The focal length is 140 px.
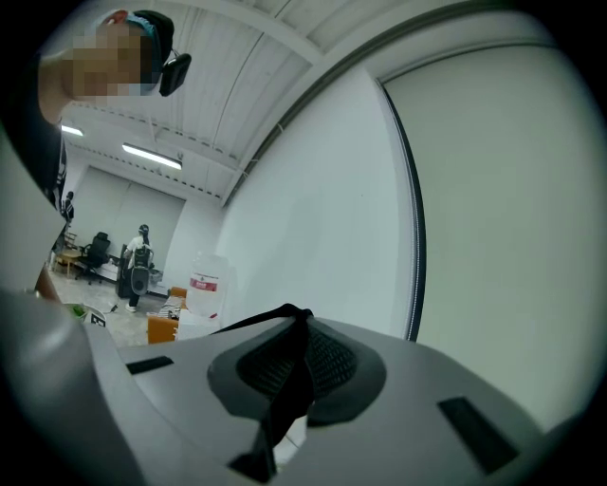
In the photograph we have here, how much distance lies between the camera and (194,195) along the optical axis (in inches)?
122.22

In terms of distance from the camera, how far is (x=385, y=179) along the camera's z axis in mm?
258

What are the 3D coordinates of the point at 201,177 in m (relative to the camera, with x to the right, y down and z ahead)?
(-2.266, -1.480, 2.599)

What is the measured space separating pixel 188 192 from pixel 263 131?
3.049 metres

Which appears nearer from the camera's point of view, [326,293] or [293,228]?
[326,293]

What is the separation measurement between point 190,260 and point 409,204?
3933mm

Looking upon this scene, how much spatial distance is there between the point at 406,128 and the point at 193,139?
2708mm

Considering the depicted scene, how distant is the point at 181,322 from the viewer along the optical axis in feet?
2.294

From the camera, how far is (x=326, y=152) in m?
0.463

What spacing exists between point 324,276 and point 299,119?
1.284 m

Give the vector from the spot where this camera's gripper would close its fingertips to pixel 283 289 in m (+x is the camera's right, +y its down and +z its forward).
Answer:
(-0.060, 0.087, 0.328)

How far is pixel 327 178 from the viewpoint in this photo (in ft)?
1.357

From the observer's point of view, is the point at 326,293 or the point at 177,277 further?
the point at 177,277

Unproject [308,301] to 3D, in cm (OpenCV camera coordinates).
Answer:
(1.0, 13.8, 33.4)

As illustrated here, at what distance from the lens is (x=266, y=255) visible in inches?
23.76

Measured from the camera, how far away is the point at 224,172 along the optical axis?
7.802ft

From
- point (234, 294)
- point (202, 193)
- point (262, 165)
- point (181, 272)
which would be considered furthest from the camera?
point (202, 193)

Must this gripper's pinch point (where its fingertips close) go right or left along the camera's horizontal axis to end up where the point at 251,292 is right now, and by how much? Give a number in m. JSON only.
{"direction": "left", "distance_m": 0.232}

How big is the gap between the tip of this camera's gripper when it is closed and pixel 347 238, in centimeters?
22.6

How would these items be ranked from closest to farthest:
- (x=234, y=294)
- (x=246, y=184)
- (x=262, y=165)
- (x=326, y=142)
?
1. (x=326, y=142)
2. (x=234, y=294)
3. (x=262, y=165)
4. (x=246, y=184)

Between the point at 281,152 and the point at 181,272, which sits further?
the point at 181,272

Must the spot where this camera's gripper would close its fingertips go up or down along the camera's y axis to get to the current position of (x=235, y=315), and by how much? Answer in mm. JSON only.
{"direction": "down", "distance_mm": 344}

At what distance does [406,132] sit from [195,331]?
151.4 centimetres

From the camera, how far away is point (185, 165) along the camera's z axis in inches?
87.03

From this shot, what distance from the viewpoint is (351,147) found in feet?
1.199

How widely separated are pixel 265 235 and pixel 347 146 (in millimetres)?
506

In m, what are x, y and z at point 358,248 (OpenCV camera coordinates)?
(0.107, 0.008, 0.271)
